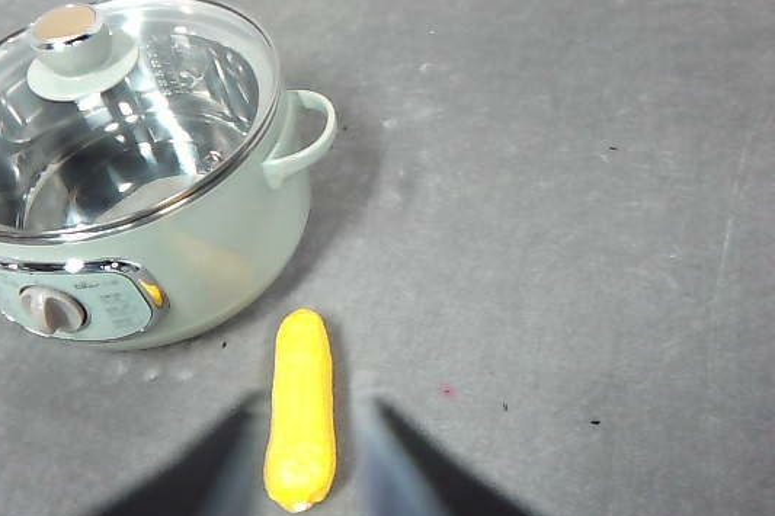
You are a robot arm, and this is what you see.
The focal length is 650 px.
In this image, the depth of the corn is roughly 0.390 m.
The longest measurement of the corn is around 0.131 m.
The estimated width of the corn is 0.038 m.
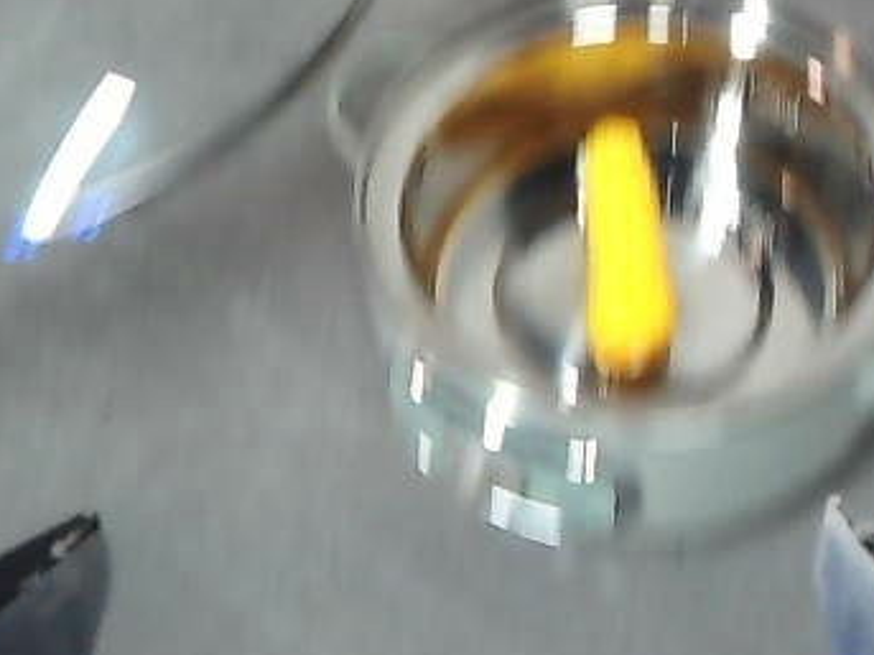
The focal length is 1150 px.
In this image, the depth of the corn is roughly 0.538 m.
